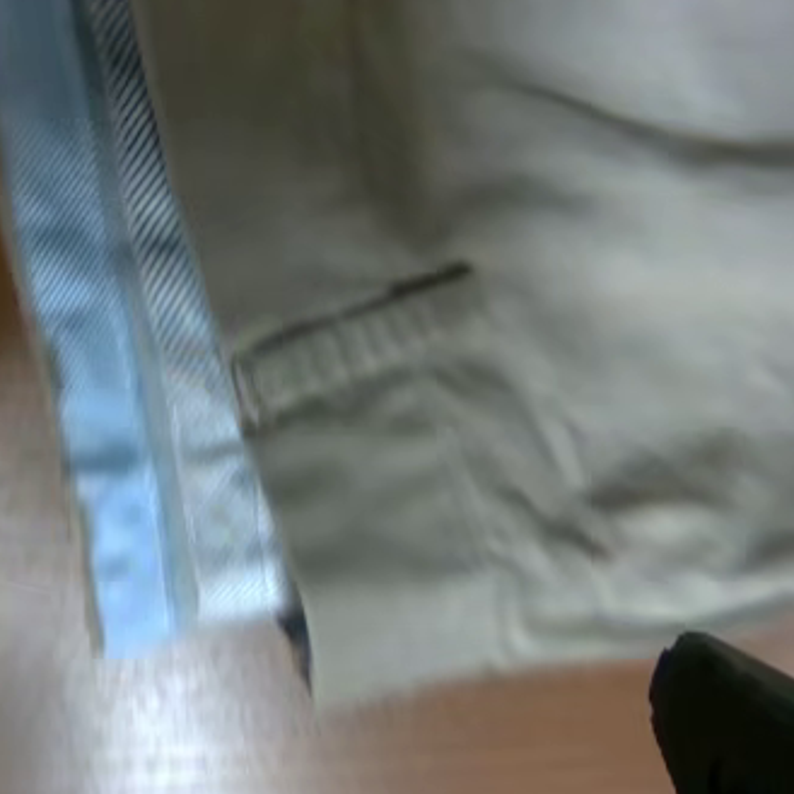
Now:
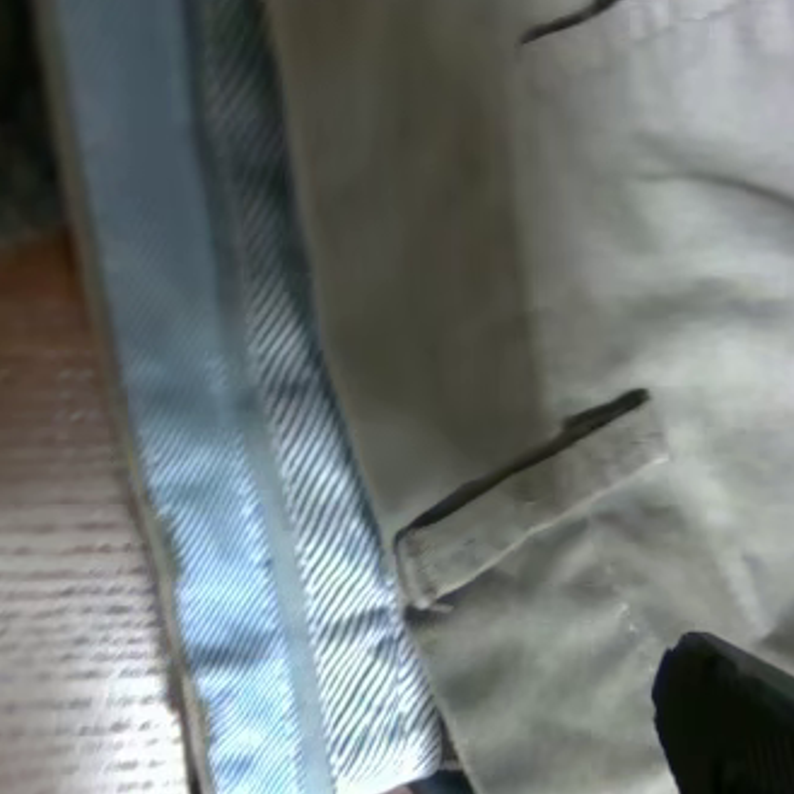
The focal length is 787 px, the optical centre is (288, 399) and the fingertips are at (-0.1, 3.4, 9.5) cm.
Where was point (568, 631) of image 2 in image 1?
[386, 455]
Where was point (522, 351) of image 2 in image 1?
[350, 219]
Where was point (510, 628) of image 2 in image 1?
[331, 446]
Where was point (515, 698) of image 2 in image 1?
[334, 506]
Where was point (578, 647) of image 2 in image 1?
[394, 471]
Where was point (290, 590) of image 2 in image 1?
[157, 412]
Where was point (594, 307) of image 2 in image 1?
[419, 189]
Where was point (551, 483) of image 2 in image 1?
[375, 332]
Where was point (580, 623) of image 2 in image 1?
[398, 451]
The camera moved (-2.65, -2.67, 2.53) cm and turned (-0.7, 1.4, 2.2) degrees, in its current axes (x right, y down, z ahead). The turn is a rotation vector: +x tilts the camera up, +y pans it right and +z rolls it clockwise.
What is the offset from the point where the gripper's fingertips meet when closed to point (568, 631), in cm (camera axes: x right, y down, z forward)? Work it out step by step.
In image 1: (386, 455)
Lens distortion: small
With the camera's turn undone = (386, 455) rotated by (0.7, -1.4, -2.2) degrees = (368, 442)
Parallax in x = 368 − 568 = -200 px
Pixels from centre = 368 − 288 = 80 px
Depth = (focal length × move right − pixels from centre × move ahead) ÷ parallax = (787 × (-2.65) − 80 × 2.53) ÷ (-200) = (-2085.55 − 202.4) ÷ (-200) = -2287.95 ÷ (-200) = 11.4 cm
Right of the camera = (x − centre x) × depth ÷ focal length = (568 − 288) × 11.4 ÷ 787 = 4.1 cm
Down from the camera = (y − centre y) × depth ÷ focal length = (631 − 399) × 11.4 ÷ 787 = 3.4 cm
Offset = (right, down, depth) − fingertips = (4.1, 3.4, 11.4) − (-0.1, 3.4, 9.5) = (4.2, 0.0, 1.9) cm
Between the fingers? no
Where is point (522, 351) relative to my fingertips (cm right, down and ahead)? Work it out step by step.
In image 1: (350, 219)
Lens distortion: small
With the camera's turn undone = (350, 219) rotated by (0.7, -1.4, -2.2) degrees = (324, 207)
Parallax in x = 324 − 522 = -198 px
Pixels from centre = 324 − 288 = 36 px
Depth = (focal length × move right − pixels from centre × move ahead) ÷ parallax = (787 × (-2.65) − 36 × 2.53) ÷ (-198) = (-2085.55 − 91.08) ÷ (-198) = -2176.63 ÷ (-198) = 11.0 cm
Right of the camera = (x − centre x) × depth ÷ focal length = (522 − 288) × 11.0 ÷ 787 = 3.3 cm
Down from the camera = (y − centre y) × depth ÷ focal length = (351 − 399) × 11.0 ÷ 787 = -0.7 cm
Offset = (right, down, depth) − fingertips = (3.3, -0.7, 11.0) − (-0.1, 3.4, 9.5) = (3.4, -4.1, 1.5) cm
Between the fingers? no
